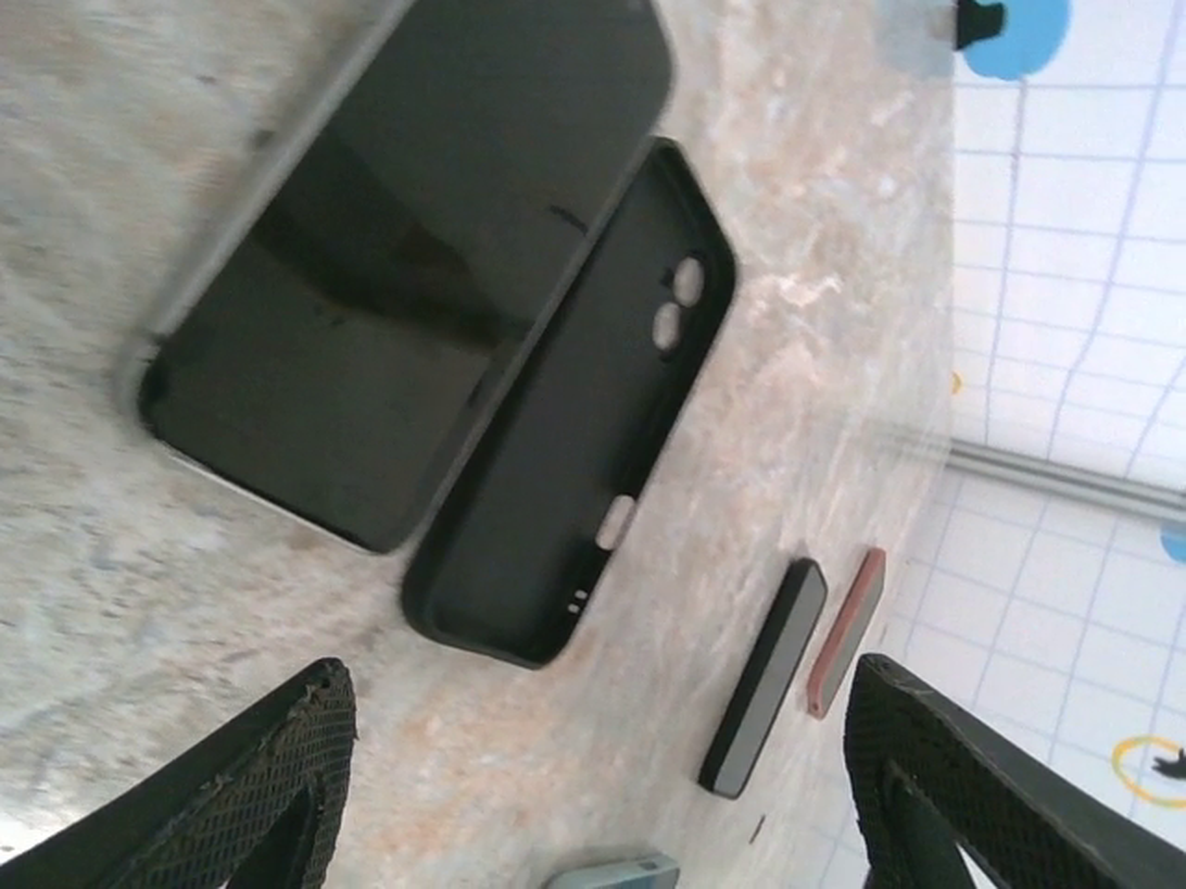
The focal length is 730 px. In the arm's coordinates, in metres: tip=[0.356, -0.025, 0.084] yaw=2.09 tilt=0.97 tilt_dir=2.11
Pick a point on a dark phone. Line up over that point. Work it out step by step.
Dark phone: at (764, 675)
Spot straight below the gripper: (255, 520)
Offset right in the image ≈ 0.256 m
Offset up in the image ≈ -0.234 m
Image right, in the arm's axes = (cos(yaw), sin(yaw)) = (cos(2.09), sin(2.09)) = (-0.496, 0.868)
Image up, in the arm's axes = (-sin(yaw), cos(yaw)) = (-0.868, -0.496)
Move = offset right * image right + offset up * image up = 0.256 * (-0.496, 0.868) + (-0.234) * (-0.868, -0.496) = (0.076, 0.338) m
New position = tip + move = (0.356, -0.025) + (0.076, 0.338) = (0.432, 0.313) m
Distance to move = sqrt(0.076^2 + 0.338^2) = 0.346 m
Already lined up (within 0.02 m)? 0.346 >= 0.02, so no
